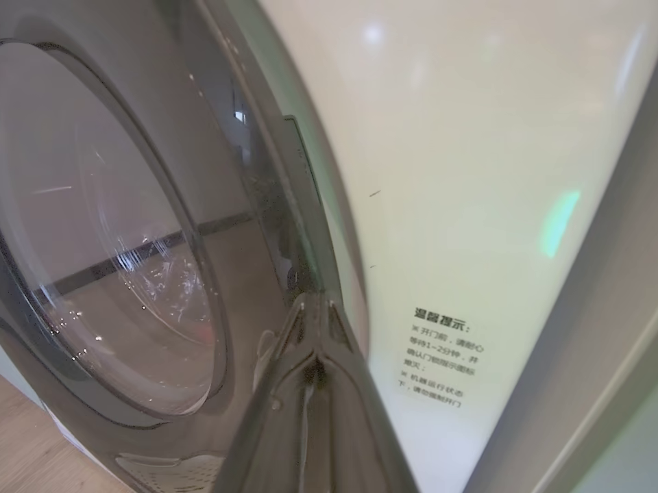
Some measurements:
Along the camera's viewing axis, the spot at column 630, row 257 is 4.3 inches out.
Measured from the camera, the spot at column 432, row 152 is 4.6 inches away.
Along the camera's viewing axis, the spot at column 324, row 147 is 5.1 inches out.
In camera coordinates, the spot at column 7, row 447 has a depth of 23.2 inches.
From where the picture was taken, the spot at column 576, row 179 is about 4.0 inches away.
